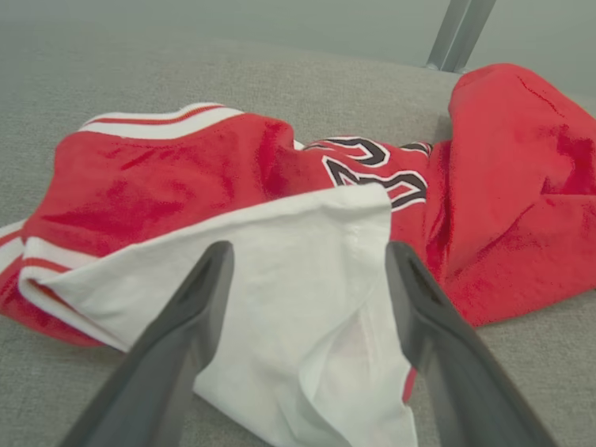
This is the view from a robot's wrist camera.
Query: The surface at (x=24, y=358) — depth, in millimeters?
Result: about 161 mm
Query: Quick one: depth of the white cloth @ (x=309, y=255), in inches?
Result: about 5.8 in
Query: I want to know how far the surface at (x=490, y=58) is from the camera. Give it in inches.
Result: about 28.2 in
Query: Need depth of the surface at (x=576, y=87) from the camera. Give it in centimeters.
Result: about 75.2 cm
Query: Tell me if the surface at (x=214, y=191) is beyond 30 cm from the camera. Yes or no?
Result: no
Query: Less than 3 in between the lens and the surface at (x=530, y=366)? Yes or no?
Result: no
